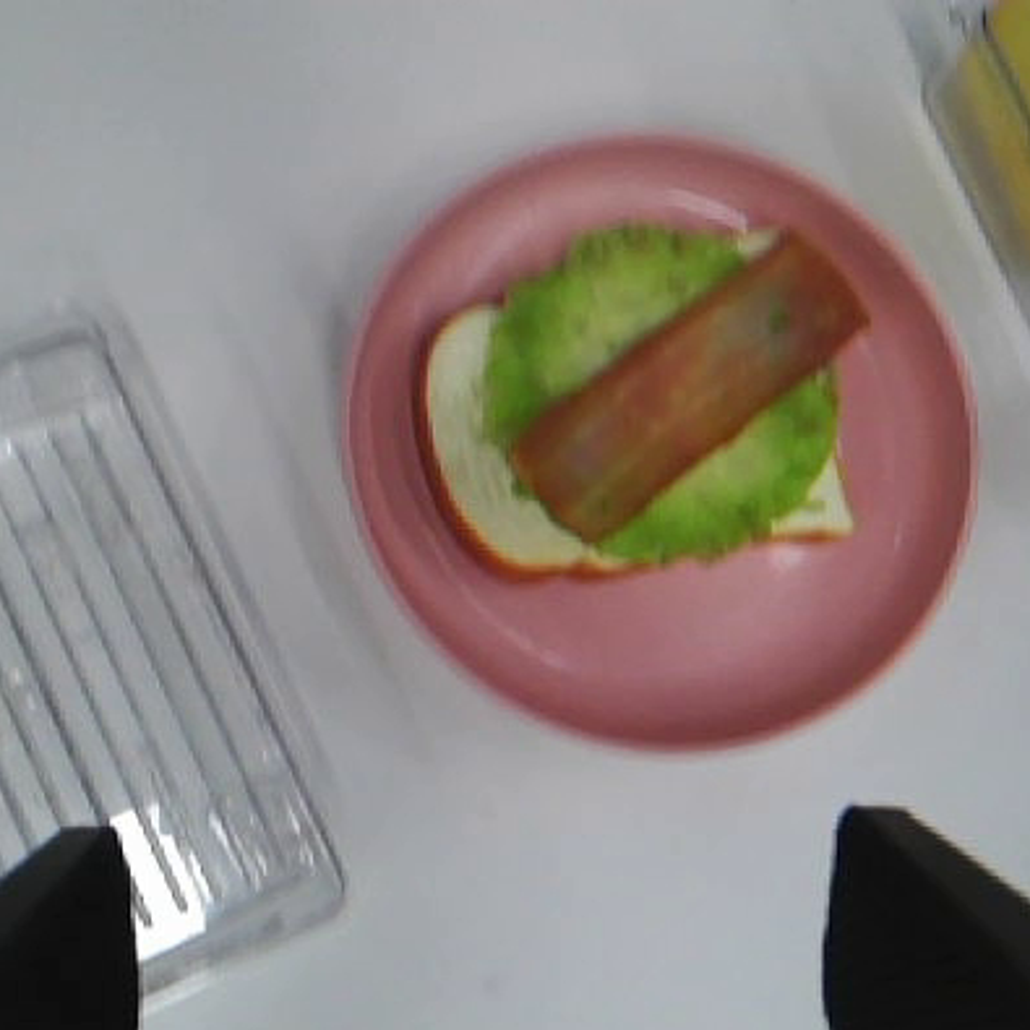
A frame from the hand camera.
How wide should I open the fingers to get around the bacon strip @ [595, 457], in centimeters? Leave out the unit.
4.1

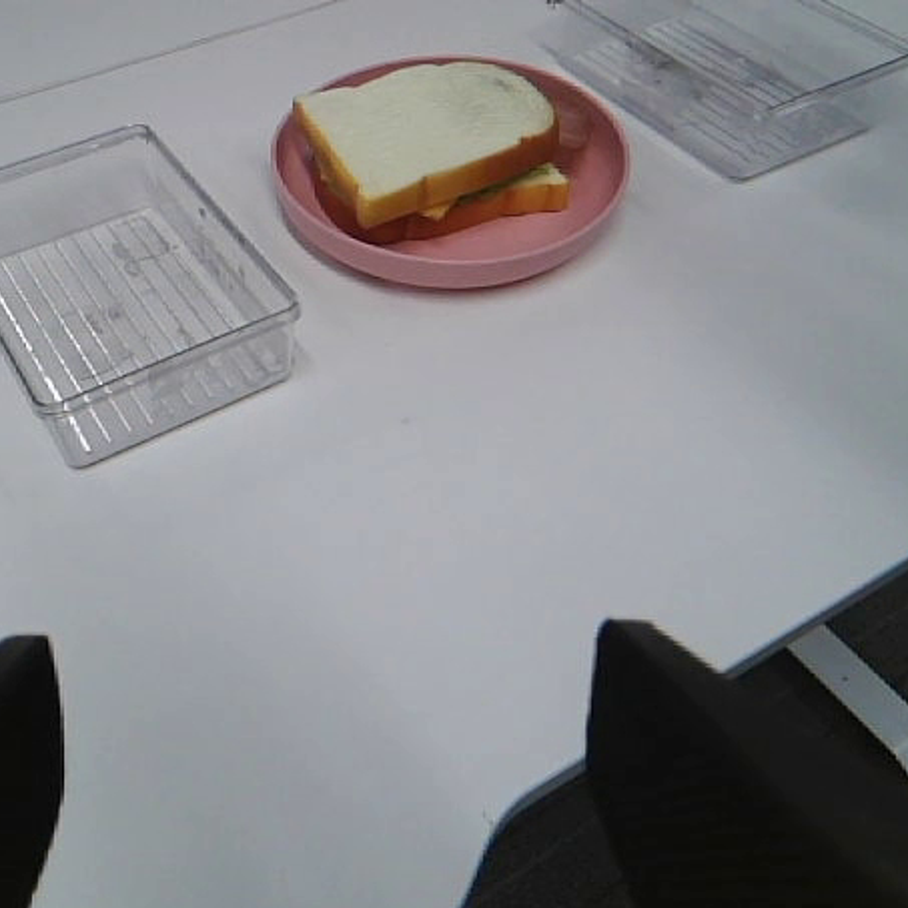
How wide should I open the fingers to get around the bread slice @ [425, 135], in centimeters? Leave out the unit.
13.8

